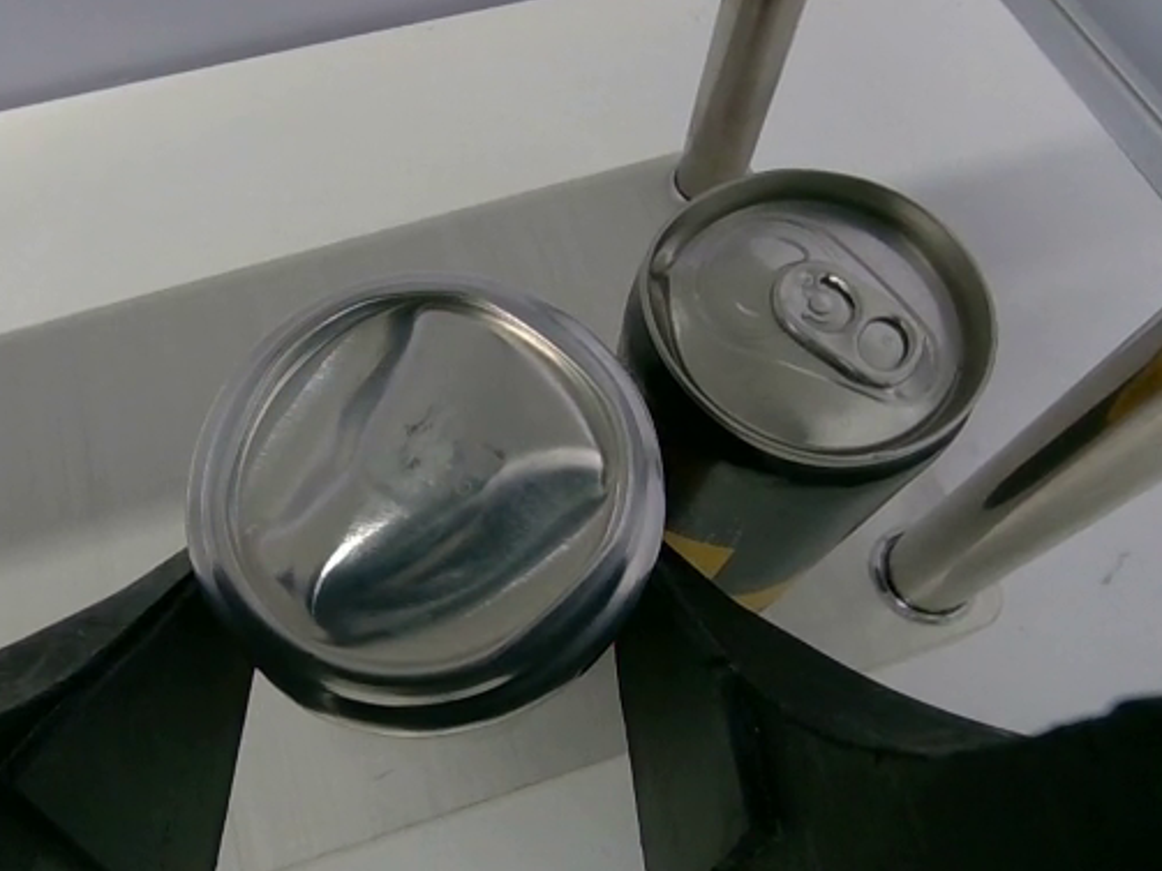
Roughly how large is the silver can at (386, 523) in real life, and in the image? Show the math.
True size ≈ 5.8 cm
Endpoints: (217, 608), (638, 397)
Apparent size = √((638 - 217)² + (608 - 397)²) = 471 px
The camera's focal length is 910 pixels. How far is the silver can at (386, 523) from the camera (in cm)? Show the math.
Depth = focal length × true size / apparent size = 910 × 5.8 / 471 = 11.2 cm
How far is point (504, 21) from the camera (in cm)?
46.9
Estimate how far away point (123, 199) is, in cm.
42.2
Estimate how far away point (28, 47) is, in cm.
43.0
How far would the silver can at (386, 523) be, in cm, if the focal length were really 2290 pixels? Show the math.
Depth = focal length × true size / apparent size = 2290 × 5.8 / 471 = 28.2 cm
